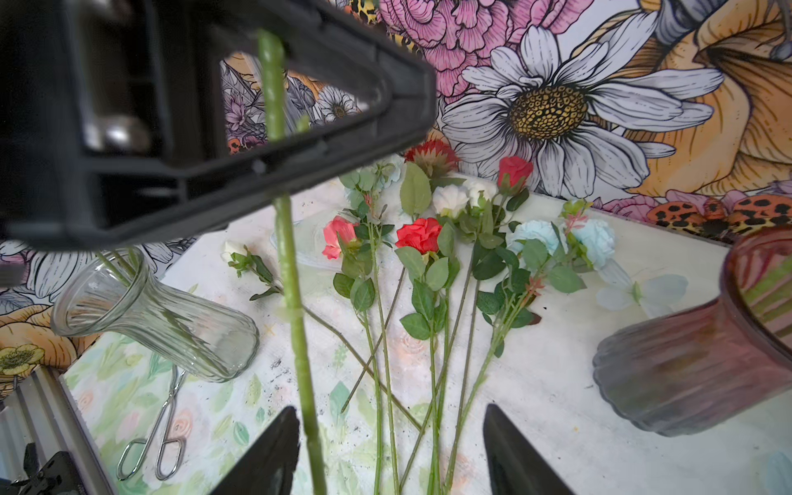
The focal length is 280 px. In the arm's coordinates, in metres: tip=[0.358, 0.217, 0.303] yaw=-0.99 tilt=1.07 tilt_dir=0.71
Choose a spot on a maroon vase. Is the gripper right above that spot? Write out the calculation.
Maroon vase: at (685, 364)
Where the gripper would land: (441, 447)
Error right in the picture ~ 0.203 m
Error up in the picture ~ 0.051 m
Picture right, in the arm's axes = (cos(yaw), sin(yaw)) = (cos(-0.99), sin(-0.99)) = (0.549, -0.836)
Picture up, in the arm's axes = (-sin(yaw), cos(yaw)) = (0.836, 0.549)
Move = error right * picture right + error up * picture up = 0.203 * (0.549, -0.836) + 0.051 * (0.836, 0.549) = (0.154, -0.142) m
New position = tip + move = (0.358, 0.217) + (0.154, -0.142) = (0.512, 0.075) m
Distance to move = sqrt(0.154**2 + (-0.142)**2) = 0.209 m
Lined up (within 0.02 m)? 0.209 >= 0.02, so no
